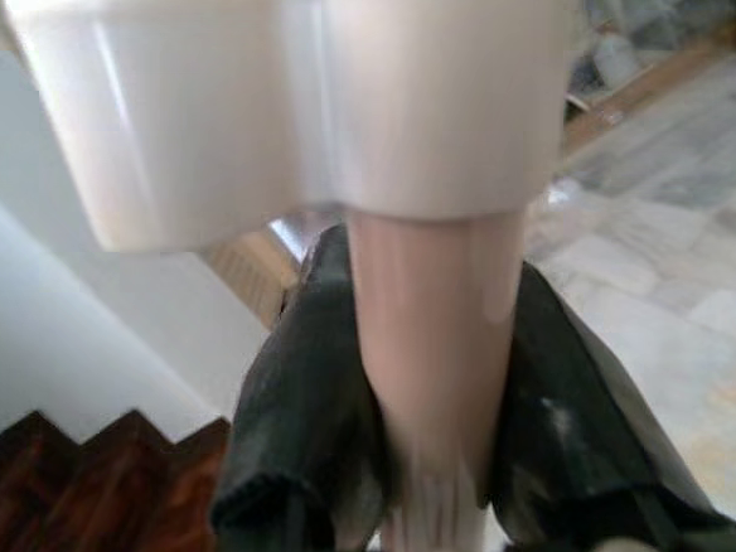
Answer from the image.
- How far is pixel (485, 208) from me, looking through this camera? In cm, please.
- Looks like 6.9 cm.
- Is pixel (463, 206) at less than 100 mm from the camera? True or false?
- true
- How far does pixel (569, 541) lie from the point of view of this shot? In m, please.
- 0.069 m, roughly.
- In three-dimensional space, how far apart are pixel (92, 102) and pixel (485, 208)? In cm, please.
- Somewhere around 5.3 cm.
